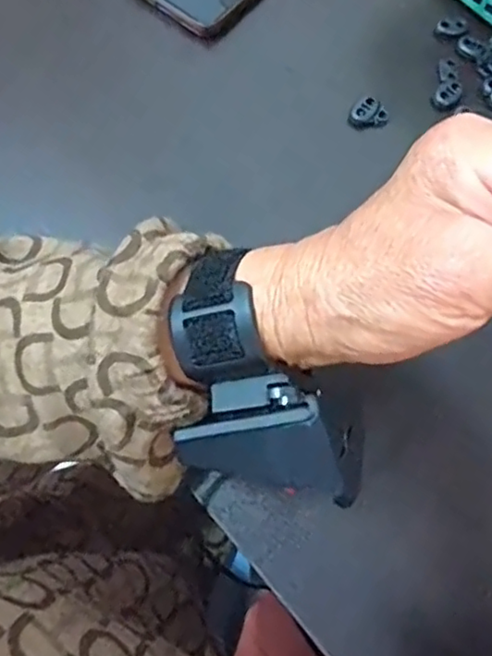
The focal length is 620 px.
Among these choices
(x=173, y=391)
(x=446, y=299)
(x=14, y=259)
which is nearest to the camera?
(x=446, y=299)

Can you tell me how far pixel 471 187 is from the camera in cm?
18.0

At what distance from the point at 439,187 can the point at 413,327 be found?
0.146 ft

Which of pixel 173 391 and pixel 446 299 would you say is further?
pixel 173 391

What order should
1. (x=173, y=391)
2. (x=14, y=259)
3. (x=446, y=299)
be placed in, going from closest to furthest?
(x=446, y=299) < (x=173, y=391) < (x=14, y=259)

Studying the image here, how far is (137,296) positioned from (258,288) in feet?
0.15

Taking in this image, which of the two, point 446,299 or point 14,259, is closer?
point 446,299

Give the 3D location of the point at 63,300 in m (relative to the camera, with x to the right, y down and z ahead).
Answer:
(-0.075, -0.013, 0.258)

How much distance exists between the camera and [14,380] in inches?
10.36

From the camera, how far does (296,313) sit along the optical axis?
216mm

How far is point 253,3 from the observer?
1.247 ft

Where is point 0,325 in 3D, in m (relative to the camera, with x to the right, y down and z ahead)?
(-0.101, -0.003, 0.262)

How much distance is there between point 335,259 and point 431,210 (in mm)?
36

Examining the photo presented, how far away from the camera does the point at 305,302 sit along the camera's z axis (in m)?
0.21

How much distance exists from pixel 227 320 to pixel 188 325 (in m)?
0.02

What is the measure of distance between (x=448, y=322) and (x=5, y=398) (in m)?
0.18

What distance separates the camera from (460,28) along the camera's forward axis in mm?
375

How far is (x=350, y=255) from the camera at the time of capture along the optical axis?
0.20 metres

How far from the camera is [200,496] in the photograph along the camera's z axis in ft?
1.02

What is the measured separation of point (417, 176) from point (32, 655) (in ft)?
0.67

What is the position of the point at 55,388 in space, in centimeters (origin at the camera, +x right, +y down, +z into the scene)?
(-7.6, 2.2, 25.8)

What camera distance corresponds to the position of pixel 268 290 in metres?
0.22
